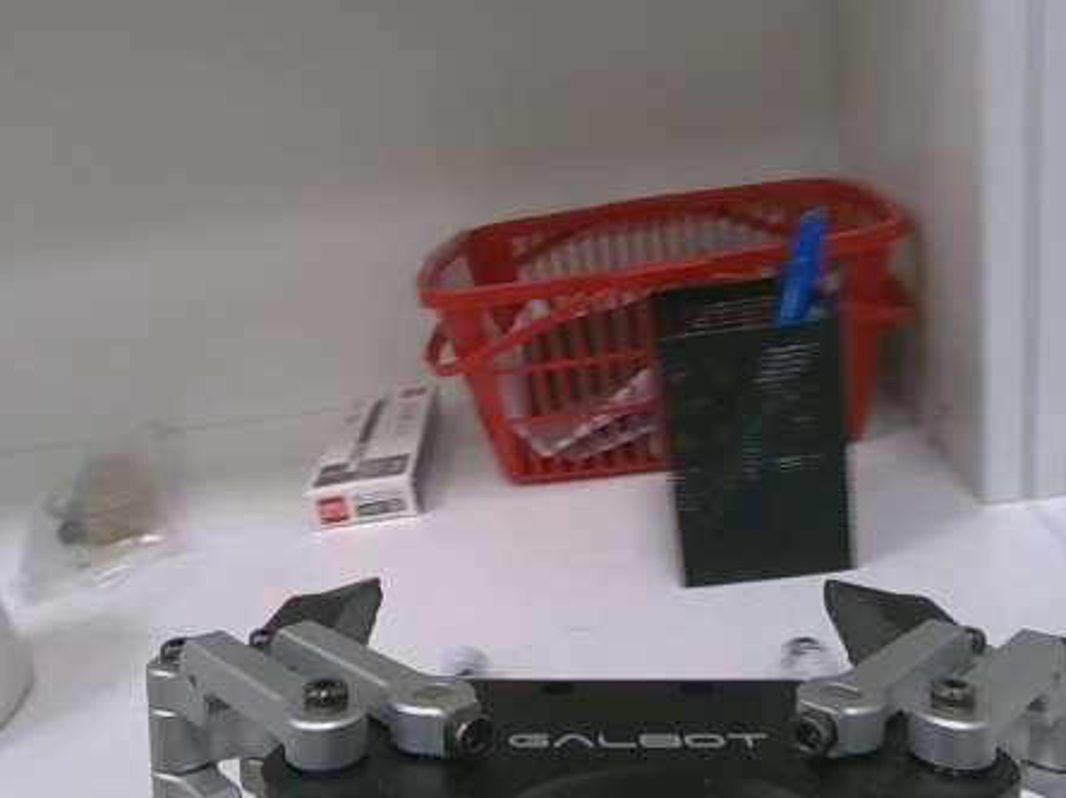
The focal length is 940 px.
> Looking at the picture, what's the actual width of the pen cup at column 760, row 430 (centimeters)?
The pen cup at column 760, row 430: about 7.0 cm.
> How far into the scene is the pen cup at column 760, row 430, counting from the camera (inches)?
Depth: 14.4 in.
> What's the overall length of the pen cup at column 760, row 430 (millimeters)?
Best guess, 130 mm.
